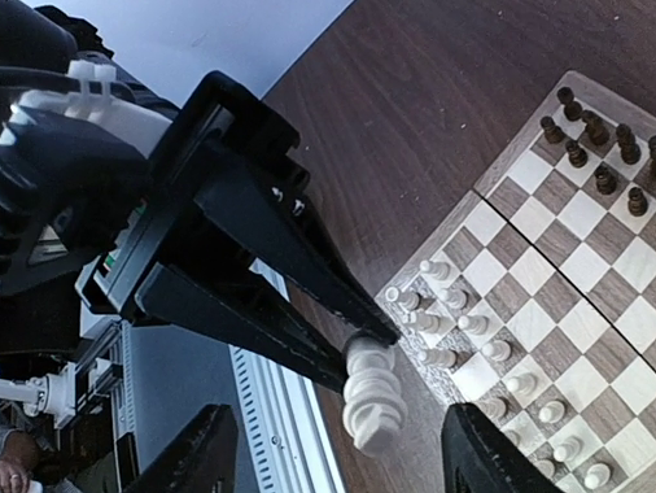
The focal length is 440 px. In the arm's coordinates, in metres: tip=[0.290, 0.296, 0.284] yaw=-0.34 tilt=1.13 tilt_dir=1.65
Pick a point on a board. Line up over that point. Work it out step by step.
Board: at (624, 334)
Where the gripper would land: (365, 429)
Gap right in the picture ~ 0.046 m
Gap up in the picture ~ 0.043 m
Picture right, in the arm's axes = (cos(yaw), sin(yaw)) = (cos(-0.34), sin(-0.34)) = (0.943, -0.333)
Picture up, in the arm's axes = (-sin(yaw), cos(yaw)) = (0.333, 0.943)
Move = gap right * picture right + gap up * picture up = 0.046 * (0.943, -0.333) + 0.043 * (0.333, 0.943) = (0.058, 0.025) m
Target = tip + move = (0.290, 0.296) + (0.058, 0.025) = (0.348, 0.321) m
Distance to move = sqrt(0.058**2 + 0.025**2) = 0.063 m
Already lined up (within 0.02 m)? 0.063 >= 0.02, so no
